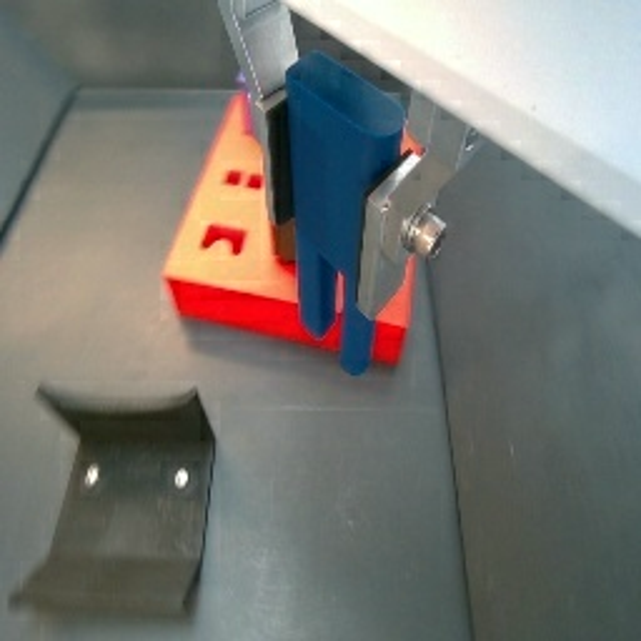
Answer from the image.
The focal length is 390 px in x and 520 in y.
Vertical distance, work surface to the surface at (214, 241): 39 millimeters
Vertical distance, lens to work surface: 333 millimeters
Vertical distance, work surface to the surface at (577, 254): 105 millimeters
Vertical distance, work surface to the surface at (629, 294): 120 millimeters
